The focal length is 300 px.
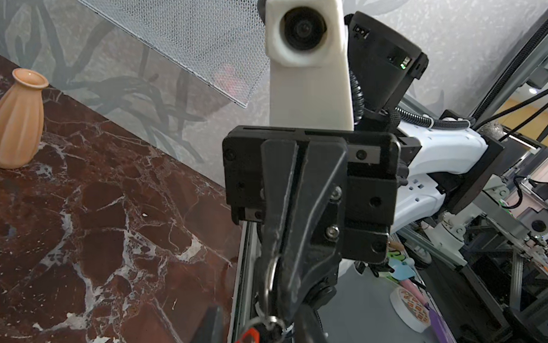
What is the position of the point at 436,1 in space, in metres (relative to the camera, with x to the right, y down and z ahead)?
(0.320, -0.315, 0.597)

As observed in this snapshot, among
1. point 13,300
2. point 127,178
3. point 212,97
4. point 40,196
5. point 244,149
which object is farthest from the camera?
point 212,97

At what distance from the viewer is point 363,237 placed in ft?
0.593

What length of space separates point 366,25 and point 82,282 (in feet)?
1.305

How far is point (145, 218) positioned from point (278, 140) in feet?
1.311

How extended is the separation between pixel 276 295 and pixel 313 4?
4.49 inches

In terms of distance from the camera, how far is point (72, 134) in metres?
0.533

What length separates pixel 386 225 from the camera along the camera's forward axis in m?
0.185

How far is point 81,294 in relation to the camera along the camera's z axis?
0.351 metres

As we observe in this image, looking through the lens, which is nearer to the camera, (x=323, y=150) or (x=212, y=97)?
(x=323, y=150)

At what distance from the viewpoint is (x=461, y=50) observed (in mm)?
636

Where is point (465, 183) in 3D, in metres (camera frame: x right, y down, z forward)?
(0.263, 0.013, 0.438)

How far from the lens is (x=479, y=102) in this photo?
0.672 metres

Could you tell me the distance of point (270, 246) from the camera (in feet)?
0.397

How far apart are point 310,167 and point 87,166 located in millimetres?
481

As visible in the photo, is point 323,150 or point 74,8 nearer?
point 323,150

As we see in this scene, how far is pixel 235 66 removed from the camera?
1.943 feet

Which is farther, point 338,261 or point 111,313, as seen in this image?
point 111,313

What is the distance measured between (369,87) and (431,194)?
265 mm

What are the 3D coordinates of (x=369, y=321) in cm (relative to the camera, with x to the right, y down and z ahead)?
(19.0, 28.0, 64.7)

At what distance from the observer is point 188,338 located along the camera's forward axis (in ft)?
1.289

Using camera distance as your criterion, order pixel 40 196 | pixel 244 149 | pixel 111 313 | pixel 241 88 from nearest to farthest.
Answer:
pixel 244 149, pixel 111 313, pixel 40 196, pixel 241 88

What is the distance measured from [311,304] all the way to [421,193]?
20.5 centimetres
